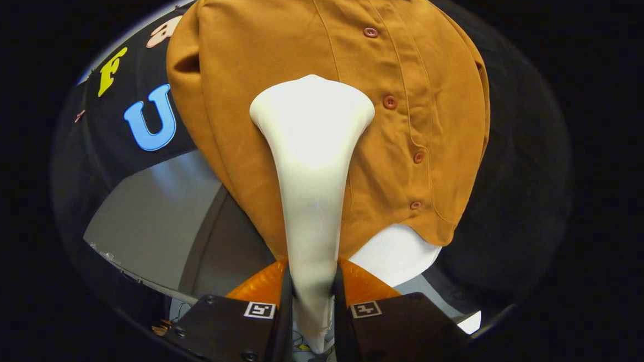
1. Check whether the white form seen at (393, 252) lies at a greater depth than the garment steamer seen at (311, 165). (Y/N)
Y
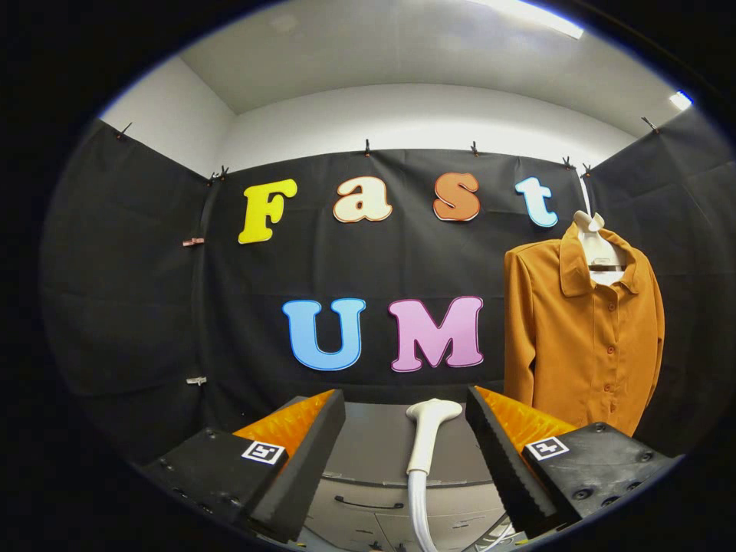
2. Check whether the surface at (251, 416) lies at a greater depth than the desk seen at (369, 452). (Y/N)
Y
